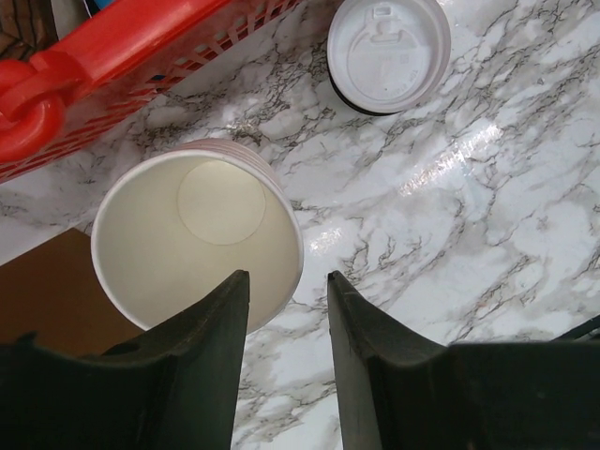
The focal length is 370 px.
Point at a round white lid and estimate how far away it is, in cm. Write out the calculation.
Pixel: (388, 47)
Edges: (327, 57), (448, 57)
Apparent span = 448 - 327 = 121 px
Actual span ≈ 9.3 cm
Depth = focal length × actual span / apparent span = 370 × 9.3 / 121 = 28.4 cm
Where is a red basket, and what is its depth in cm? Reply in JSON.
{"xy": [63, 97], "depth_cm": 9.7}
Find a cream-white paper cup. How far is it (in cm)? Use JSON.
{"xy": [201, 213], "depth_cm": 25.8}
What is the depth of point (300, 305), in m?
0.385
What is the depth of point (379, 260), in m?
0.378
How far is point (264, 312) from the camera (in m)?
0.173
